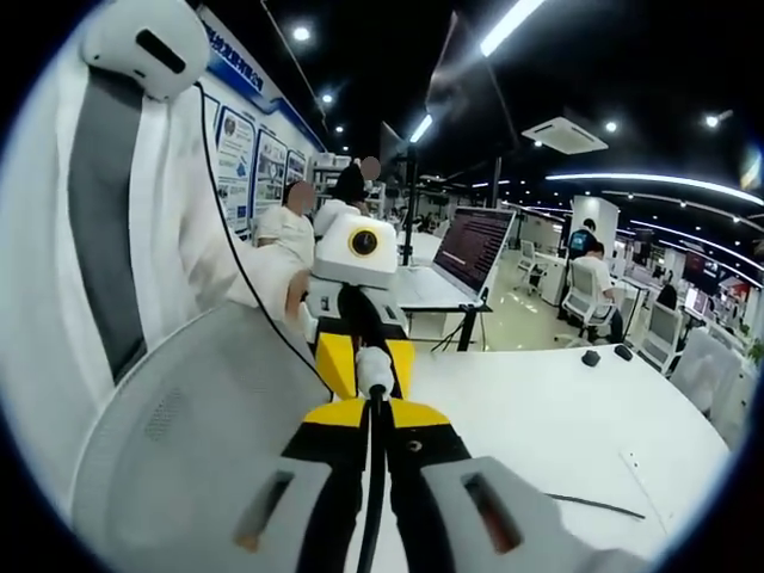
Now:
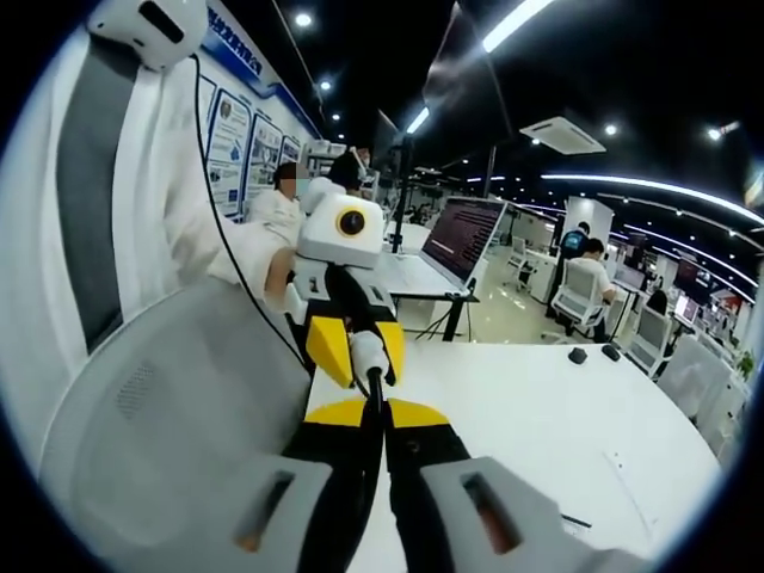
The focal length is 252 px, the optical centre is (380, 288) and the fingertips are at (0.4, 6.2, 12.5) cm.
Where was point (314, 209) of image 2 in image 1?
[326, 231]
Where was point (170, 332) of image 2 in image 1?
[193, 358]
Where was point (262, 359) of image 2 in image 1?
[282, 379]
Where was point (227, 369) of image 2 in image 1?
[249, 391]
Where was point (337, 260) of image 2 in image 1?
[351, 281]
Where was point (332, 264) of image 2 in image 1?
[347, 284]
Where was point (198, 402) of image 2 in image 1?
[222, 424]
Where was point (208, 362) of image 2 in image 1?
[230, 385]
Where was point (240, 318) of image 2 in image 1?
[259, 340]
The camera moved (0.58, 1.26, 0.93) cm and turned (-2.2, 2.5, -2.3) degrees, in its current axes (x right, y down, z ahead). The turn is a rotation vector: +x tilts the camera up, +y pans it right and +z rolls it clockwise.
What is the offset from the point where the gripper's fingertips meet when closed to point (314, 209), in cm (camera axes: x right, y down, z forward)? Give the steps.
In image 1: (326, 231)
Lens distortion: too large to triangulate
Depth by eye ≈ 21.0 cm
Right of the camera ≈ -5.9 cm
Down from the camera ≈ -7.0 cm
Offset = (right, down, depth) − fingertips = (-5.9, -7.0, 21.0) − (0.4, 6.2, 12.5) = (-6.3, -13.2, 8.5) cm
Between the fingers? no
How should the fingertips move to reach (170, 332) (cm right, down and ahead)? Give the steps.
In image 1: (193, 358)
Lens distortion: too large to triangulate
Depth by eye ≈ 18.1 cm
Right of the camera ≈ -20.8 cm
Down from the camera ≈ 4.4 cm
Offset = (right, down, depth) − fingertips = (-20.8, 4.4, 18.1) − (0.4, 6.2, 12.5) = (-21.2, -1.8, 5.6) cm
Between the fingers? no
